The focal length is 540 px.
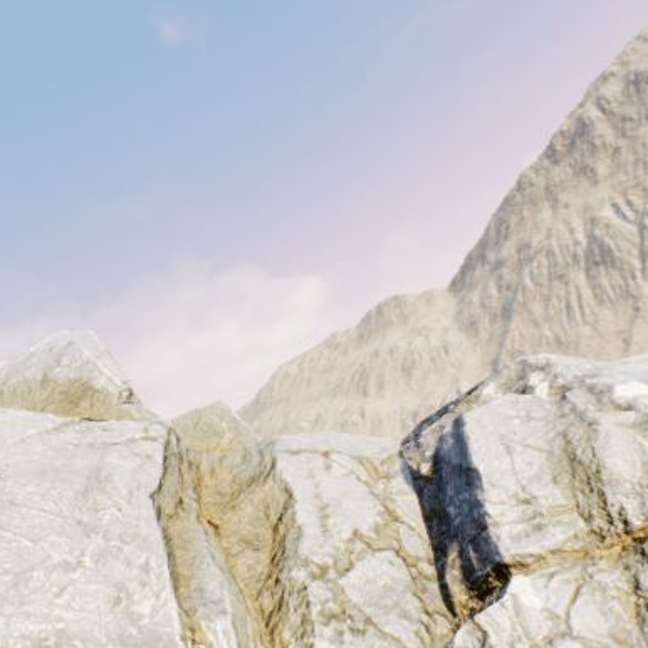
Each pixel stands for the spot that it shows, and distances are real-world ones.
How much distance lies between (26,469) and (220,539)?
3510mm

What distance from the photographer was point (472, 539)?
29.4ft

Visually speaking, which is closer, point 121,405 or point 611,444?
point 611,444

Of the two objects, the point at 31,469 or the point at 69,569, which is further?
the point at 31,469

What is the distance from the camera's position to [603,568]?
7732 millimetres

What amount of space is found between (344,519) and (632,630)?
4.27m

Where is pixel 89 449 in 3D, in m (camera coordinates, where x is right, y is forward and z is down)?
(-4.01, 8.67, 2.14)

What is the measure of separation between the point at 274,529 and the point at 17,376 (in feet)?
20.6

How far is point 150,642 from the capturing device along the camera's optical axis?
5979 millimetres

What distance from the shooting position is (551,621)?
731 centimetres

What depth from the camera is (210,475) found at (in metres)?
10.6

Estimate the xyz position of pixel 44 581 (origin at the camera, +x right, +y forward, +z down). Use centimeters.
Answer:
(-339, 608, 312)

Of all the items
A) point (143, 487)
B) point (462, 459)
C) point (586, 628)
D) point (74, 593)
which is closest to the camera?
point (74, 593)

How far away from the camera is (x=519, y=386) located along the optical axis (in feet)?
36.7

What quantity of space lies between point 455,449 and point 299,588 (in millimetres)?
4042

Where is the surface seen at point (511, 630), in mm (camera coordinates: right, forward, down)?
(2375, 7353, 4008)

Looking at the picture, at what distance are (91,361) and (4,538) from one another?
5.10m

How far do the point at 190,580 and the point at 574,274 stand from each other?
74033 millimetres

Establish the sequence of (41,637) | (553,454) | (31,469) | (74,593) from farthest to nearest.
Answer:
(553,454) → (31,469) → (74,593) → (41,637)

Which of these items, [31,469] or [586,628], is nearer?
[586,628]

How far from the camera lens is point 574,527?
326 inches

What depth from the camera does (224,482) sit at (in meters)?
10.4

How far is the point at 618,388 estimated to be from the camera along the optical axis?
9.76 meters
